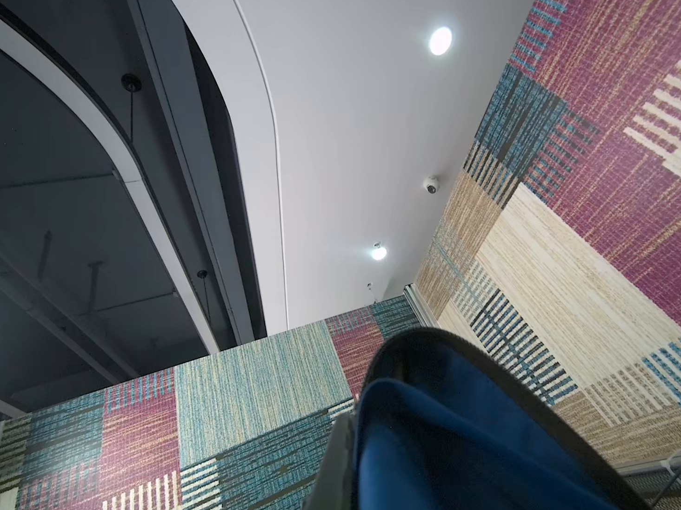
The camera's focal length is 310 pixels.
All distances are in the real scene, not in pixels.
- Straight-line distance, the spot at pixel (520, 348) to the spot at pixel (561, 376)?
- 8.9 centimeters
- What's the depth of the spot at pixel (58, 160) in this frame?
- 223.1 centimeters
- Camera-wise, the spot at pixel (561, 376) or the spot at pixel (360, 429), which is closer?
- The spot at pixel (360, 429)
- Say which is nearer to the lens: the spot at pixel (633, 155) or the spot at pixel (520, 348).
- The spot at pixel (633, 155)
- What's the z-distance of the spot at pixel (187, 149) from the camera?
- 209.9 centimeters
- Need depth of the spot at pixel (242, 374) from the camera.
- 80.8 centimeters
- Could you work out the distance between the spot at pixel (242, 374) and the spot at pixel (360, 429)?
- 80.1 centimeters
